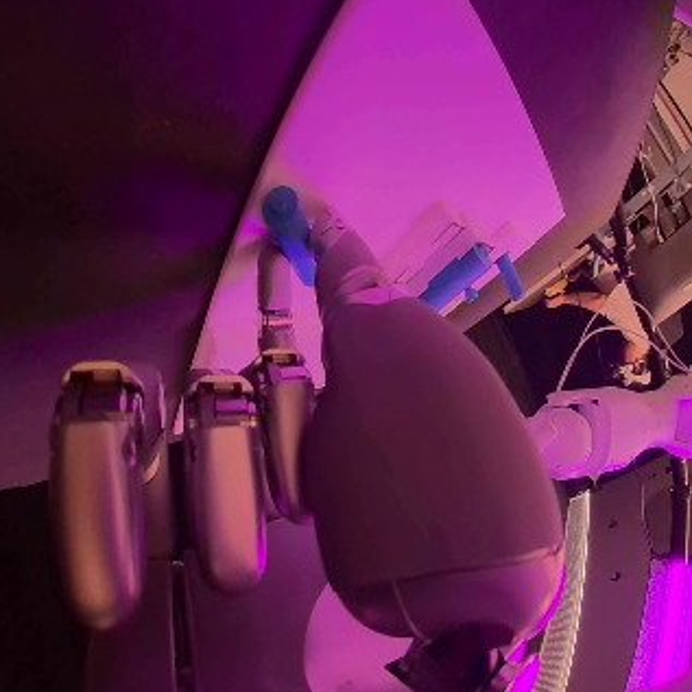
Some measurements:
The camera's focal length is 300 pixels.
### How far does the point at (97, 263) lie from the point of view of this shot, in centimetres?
8.7 cm

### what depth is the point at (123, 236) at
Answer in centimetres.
8.6 cm

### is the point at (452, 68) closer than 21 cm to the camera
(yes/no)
yes

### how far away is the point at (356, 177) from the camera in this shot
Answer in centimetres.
11.7 cm

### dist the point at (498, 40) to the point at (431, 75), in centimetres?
3.3 cm

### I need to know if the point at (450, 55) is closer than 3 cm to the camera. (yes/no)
no

